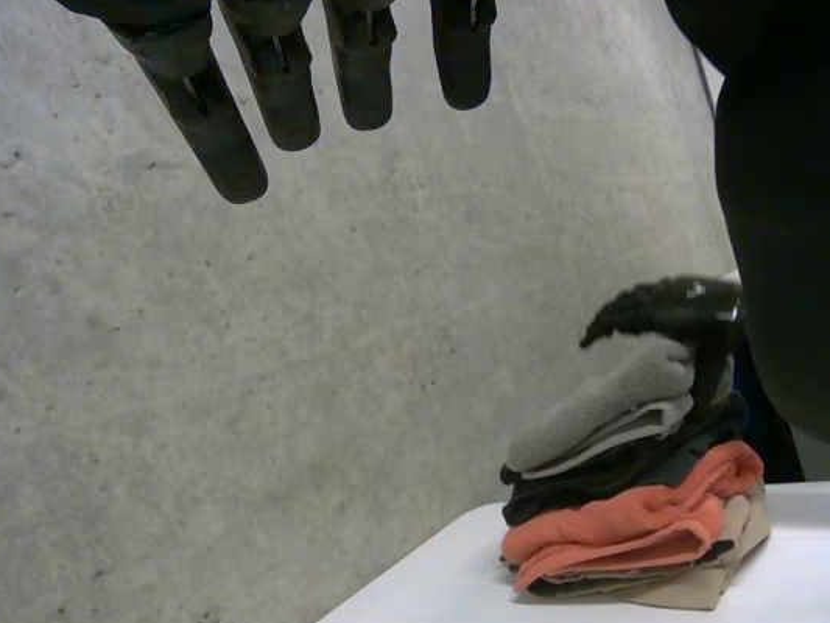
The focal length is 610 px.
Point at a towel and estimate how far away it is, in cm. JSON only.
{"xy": [653, 525], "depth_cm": 51.2}
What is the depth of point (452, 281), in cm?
105.6
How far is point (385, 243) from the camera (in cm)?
94.8
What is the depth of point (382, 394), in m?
0.88
